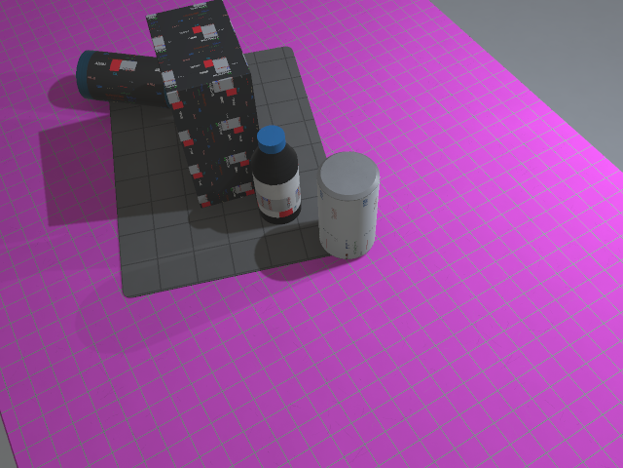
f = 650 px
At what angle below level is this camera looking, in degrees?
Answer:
~56°
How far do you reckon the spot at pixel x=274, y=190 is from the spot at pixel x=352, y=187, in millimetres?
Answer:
~110 millimetres
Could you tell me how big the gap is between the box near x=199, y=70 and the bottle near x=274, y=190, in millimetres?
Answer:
~4 millimetres
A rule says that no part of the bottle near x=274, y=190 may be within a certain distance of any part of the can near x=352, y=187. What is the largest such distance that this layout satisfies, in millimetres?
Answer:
~35 millimetres
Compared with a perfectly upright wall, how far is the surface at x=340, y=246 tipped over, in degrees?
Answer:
~0°
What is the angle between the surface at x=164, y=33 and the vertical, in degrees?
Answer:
~90°
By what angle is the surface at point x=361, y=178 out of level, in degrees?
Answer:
~0°
